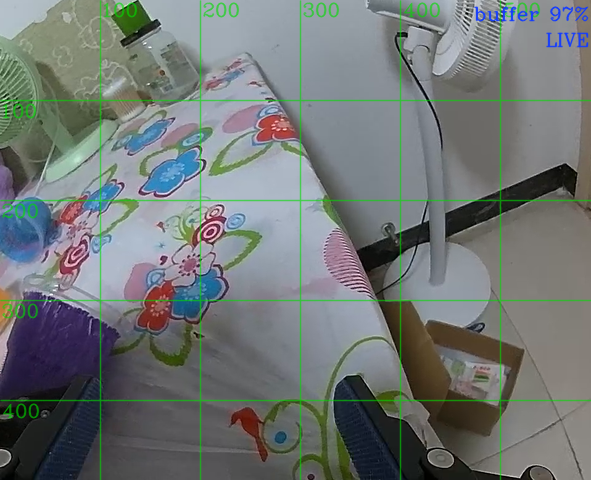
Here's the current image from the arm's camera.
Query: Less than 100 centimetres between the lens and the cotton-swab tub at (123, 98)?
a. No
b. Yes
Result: b. Yes
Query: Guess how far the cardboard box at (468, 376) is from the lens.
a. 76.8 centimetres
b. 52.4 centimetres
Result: a. 76.8 centimetres
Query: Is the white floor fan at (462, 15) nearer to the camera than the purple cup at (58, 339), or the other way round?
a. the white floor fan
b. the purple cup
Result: b. the purple cup
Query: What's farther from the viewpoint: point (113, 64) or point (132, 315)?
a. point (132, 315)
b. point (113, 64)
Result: b. point (113, 64)
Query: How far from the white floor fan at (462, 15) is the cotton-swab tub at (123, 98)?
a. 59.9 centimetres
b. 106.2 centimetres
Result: a. 59.9 centimetres
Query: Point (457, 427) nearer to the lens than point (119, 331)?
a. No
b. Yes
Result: a. No
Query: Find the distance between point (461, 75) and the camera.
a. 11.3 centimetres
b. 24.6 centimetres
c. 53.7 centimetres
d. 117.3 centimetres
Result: c. 53.7 centimetres
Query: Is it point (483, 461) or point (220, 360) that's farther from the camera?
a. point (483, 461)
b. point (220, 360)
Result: a. point (483, 461)
